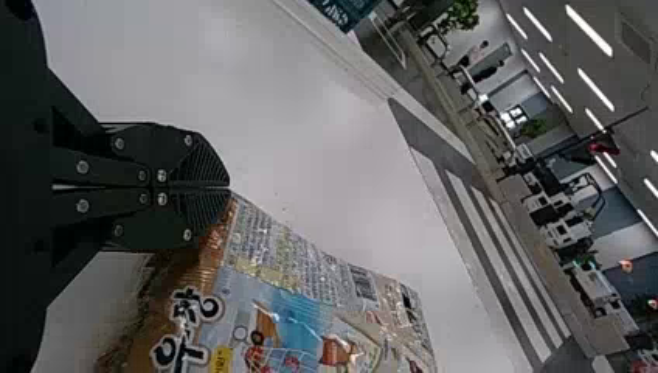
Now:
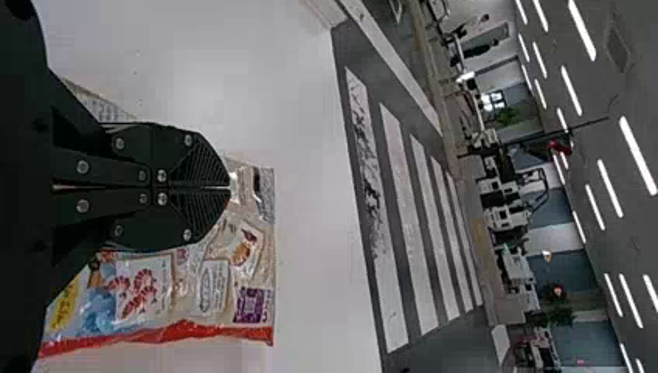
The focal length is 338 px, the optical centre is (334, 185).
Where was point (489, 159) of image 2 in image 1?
[529, 175]
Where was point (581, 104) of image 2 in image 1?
[610, 100]
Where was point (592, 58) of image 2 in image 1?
[608, 53]
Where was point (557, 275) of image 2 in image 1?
[644, 285]
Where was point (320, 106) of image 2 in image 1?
[404, 178]
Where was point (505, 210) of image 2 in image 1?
[561, 224]
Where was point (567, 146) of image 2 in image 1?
[611, 147]
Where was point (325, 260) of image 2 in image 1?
[466, 347]
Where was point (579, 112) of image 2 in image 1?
[611, 108]
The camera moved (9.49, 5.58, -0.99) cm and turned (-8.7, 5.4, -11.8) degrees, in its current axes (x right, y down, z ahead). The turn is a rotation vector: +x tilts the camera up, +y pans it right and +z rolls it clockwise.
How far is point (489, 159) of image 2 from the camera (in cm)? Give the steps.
In image 1: (529, 175)
Lens distortion: small
Without the rotation = (529, 175) rotated by (8.7, -5.4, 11.8) degrees = (493, 161)
Shift in x = 493 − 489 = 4 px, too small to triangulate
Depth ≈ 857.1 cm
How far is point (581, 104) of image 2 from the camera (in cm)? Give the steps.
In image 1: (610, 100)
Lens distortion: small
Without the rotation = (610, 100) rotated by (8.7, -5.4, 11.8) degrees = (585, 106)
Shift in x = 585 − 581 = 4 px, too small to triangulate
Depth ≈ 722.5 cm
